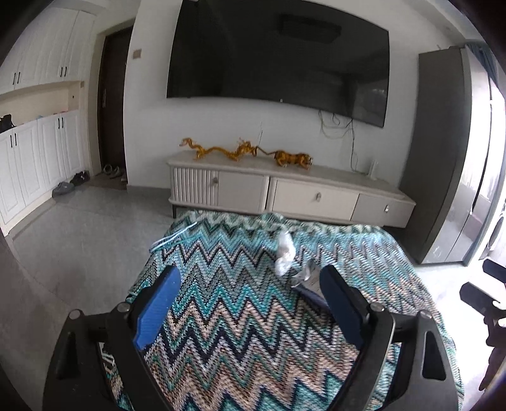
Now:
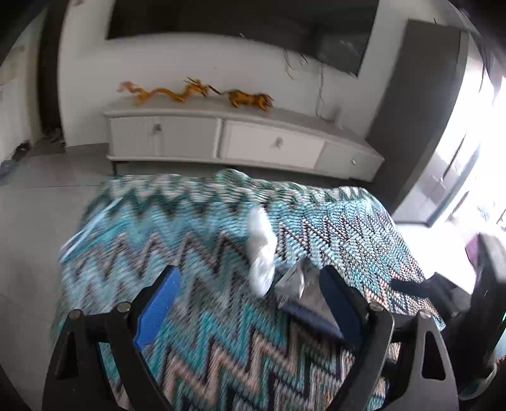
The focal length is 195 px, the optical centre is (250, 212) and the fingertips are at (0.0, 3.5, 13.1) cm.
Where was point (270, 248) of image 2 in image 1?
[290, 254]
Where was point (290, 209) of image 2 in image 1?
[309, 237]
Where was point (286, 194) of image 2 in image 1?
[309, 228]
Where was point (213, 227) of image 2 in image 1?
[257, 244]
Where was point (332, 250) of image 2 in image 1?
[338, 264]
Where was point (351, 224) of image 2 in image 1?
[358, 250]
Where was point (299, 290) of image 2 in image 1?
[304, 277]
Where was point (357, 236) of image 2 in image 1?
[361, 257]
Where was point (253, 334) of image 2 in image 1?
[273, 300]
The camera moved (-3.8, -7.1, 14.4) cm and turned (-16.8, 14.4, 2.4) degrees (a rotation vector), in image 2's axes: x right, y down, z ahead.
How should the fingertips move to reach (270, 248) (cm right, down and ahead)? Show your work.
In image 1: (290, 254)
Lens distortion: small
With the camera's turn undone = (290, 254) rotated by (16.8, -14.4, -2.4) degrees = (240, 195)
Parallax in y = 195 - 248 = -53 px
Pixels from centre = 195 - 212 = -17 px
Depth = (focal length * move down - pixels from centre * move ahead) / parallax = (195 * (-7.1) - (-17) * 14.4) / (-53) = (-1384.5 - (-244.8)) / (-53) = -1139.7 / (-53) = 21.5 cm
Right of the camera = (x - centre x) * depth / focal length = (270 - 250) * 21.5 / 195 = 2.2 cm
Down from the camera = (y - centre y) * depth / focal length = (248 - 212) * 21.5 / 195 = 4.0 cm
From the fingertips = (right, down, depth) - fingertips = (2.2, 4.0, 21.5) - (0.0, 3.5, 13.1) = (2.2, 0.5, 8.4) cm
If I closed now, would that point be between the fingertips? no
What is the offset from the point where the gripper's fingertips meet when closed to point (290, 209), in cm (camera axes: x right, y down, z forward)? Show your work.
In image 1: (309, 237)
Lens distortion: too large to triangulate
Depth: about 29.3 cm
Right of the camera: about 6.2 cm
Down from the camera: about -0.5 cm
From the fingertips = (right, down, depth) - fingertips = (6.2, -0.5, 29.3) - (0.0, 3.5, 13.1) = (6.2, -4.0, 16.2) cm
If I closed now, would that point be between the fingertips? no
